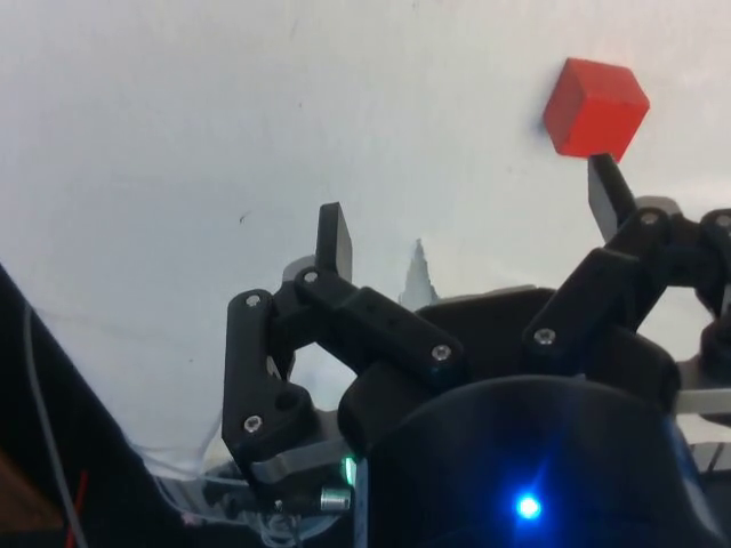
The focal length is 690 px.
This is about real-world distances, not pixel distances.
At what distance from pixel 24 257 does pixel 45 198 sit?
7.6 cm

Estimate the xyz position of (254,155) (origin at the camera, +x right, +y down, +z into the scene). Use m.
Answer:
(-0.089, -0.103, 0.546)

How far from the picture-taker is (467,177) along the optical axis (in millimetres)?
574

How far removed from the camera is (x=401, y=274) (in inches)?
25.75

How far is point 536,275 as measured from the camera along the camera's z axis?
0.667 meters

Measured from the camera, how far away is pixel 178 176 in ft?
1.826

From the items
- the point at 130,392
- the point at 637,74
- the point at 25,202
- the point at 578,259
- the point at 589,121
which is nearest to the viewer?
the point at 589,121

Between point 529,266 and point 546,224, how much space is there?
0.175 feet

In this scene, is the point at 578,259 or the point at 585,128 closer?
the point at 585,128

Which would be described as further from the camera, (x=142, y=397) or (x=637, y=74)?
(x=142, y=397)

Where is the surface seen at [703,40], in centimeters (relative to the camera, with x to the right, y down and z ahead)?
(23.7, -17.4, 49.5)

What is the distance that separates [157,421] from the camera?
2.679ft

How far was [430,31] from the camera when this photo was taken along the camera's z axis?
1.569 ft

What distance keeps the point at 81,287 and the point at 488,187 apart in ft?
1.243

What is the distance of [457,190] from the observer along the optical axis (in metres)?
0.582

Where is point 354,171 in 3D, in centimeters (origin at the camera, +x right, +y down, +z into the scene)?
(-1.1, -9.3, 56.2)

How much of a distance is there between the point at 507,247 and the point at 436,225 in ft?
0.242

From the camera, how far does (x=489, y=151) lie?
0.555 meters

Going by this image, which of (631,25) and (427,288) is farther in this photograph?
(427,288)

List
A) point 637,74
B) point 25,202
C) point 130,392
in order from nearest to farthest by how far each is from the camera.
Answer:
1. point 637,74
2. point 25,202
3. point 130,392

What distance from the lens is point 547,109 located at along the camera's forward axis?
1.724ft

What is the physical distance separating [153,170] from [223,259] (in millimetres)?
108

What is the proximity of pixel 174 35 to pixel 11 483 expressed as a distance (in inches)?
30.30
